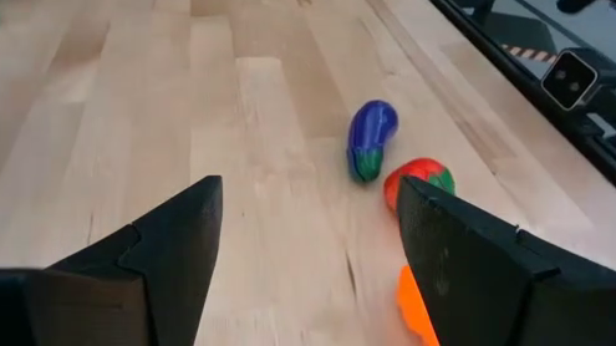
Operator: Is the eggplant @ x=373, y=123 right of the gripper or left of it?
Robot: right
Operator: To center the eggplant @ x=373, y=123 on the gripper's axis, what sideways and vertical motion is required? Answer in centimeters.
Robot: 6.7 cm to the right; 5.0 cm down
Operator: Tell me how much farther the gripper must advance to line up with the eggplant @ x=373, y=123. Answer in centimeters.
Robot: about 20.0 cm
